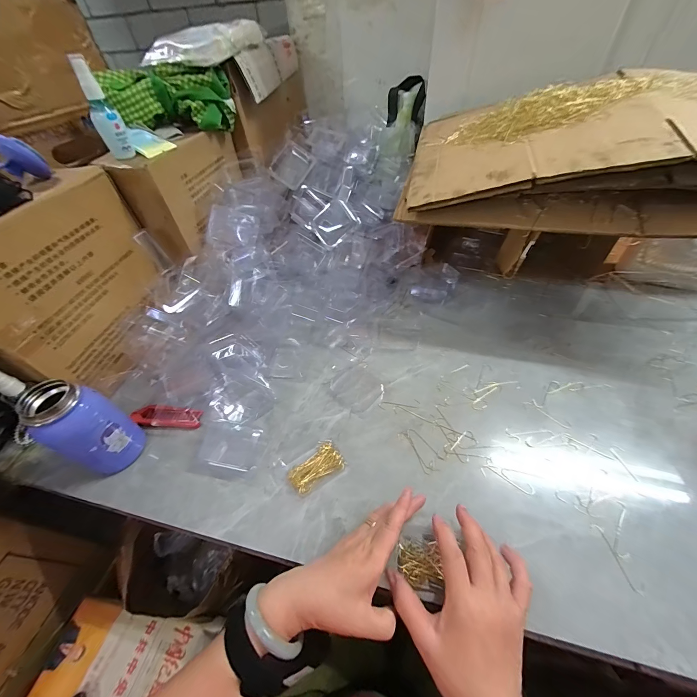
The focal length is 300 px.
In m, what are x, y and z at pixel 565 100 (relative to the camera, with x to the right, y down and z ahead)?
(0.358, -0.409, 0.500)

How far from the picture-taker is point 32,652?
1.670ft

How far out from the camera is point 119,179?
48.8cm

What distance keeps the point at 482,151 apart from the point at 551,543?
57.1cm

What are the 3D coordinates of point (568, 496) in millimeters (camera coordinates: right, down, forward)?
(273, 183, 374)

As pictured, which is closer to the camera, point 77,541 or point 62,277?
point 62,277

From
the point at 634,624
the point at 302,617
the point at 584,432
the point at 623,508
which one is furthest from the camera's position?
the point at 584,432

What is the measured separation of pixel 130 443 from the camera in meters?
0.421

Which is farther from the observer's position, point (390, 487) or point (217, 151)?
point (217, 151)

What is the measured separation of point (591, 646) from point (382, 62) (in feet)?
3.777

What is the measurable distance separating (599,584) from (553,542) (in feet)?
0.157

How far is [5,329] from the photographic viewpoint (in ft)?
1.212

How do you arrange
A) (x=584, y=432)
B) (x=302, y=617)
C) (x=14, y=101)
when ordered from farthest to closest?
(x=14, y=101)
(x=584, y=432)
(x=302, y=617)

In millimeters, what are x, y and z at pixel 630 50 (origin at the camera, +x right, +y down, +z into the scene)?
(642, -678, 689)

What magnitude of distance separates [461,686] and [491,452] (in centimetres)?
23.6

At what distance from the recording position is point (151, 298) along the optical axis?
570 millimetres

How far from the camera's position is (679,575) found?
0.322 metres

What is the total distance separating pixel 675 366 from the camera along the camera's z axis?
495 millimetres

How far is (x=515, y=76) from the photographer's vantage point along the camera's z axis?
657mm

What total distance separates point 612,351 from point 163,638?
35.74 inches

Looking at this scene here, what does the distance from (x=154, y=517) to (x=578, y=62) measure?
1095mm

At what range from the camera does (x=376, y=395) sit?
486 millimetres

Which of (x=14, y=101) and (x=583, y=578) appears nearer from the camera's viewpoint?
(x=583, y=578)
